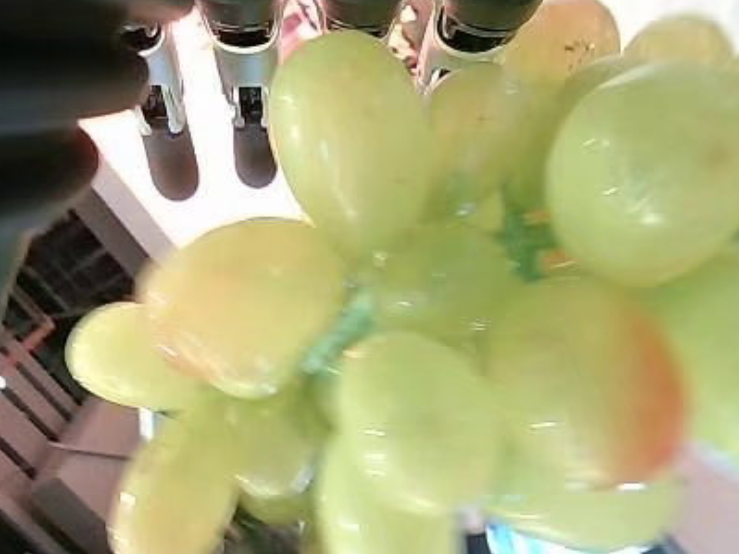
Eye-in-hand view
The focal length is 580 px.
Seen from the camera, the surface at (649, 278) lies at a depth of 8.6 cm.
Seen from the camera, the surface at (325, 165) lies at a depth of 8.8 cm.
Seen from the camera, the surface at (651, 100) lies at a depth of 8.1 cm.
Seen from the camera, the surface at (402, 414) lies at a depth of 9.1 cm.
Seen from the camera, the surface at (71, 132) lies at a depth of 6.3 cm.
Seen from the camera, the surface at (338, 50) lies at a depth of 9.1 cm.
